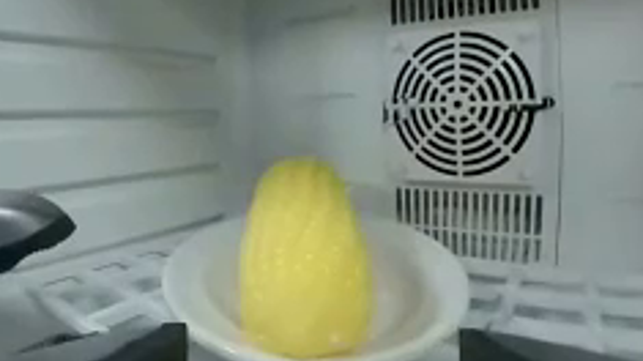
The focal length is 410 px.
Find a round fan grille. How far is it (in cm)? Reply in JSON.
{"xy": [466, 102], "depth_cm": 21.7}
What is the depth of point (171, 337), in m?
0.087
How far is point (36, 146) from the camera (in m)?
0.188
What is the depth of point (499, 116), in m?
0.208
